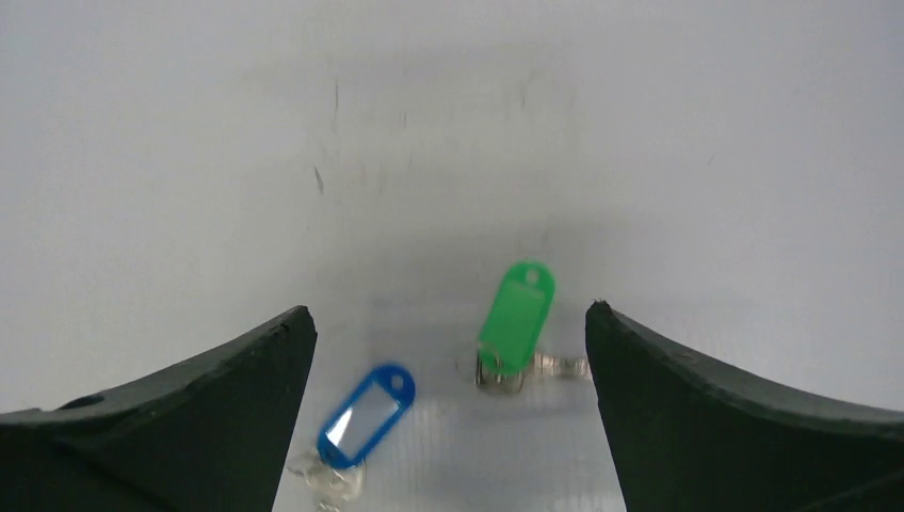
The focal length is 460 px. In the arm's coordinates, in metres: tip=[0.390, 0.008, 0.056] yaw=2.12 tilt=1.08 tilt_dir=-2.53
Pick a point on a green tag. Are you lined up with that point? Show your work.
Green tag: pixel (516, 319)
Going straight down, the gripper lands at: (461, 323)
Error right in the picture: about 0.023 m
Error up in the picture: about 0.001 m
Picture right, in the arm's axes = (cos(yaw), sin(yaw)) = (cos(2.12), sin(2.12)) = (-0.522, 0.853)
Picture up, in the arm's axes = (-sin(yaw), cos(yaw)) = (-0.853, -0.522)
Move = error right * picture right + error up * picture up = 0.023 * (-0.522, 0.853) + 0.001 * (-0.853, -0.522) = (-0.013, 0.019) m
Target = tip + move = (0.390, 0.008) + (-0.013, 0.019) = (0.377, 0.027) m
Distance to move = sqrt((-0.013)^2 + 0.019^2) = 0.023 m
Lined up (within 0.02 m)? 0.023 >= 0.02, so no
